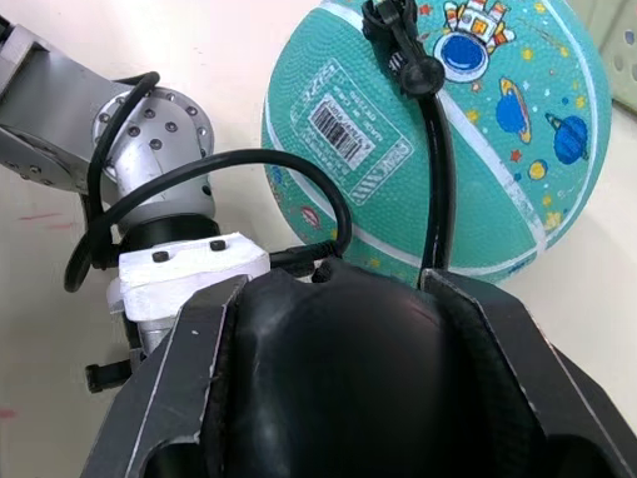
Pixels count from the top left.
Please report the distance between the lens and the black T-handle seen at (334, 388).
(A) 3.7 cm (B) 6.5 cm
B
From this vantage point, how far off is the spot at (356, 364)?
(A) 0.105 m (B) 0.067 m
B
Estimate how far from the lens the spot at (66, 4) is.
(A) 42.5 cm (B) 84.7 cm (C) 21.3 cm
A
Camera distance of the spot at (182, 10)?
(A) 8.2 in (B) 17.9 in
B
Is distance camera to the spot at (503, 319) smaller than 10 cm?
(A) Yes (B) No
A
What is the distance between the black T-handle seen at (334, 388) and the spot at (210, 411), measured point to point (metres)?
0.017 m
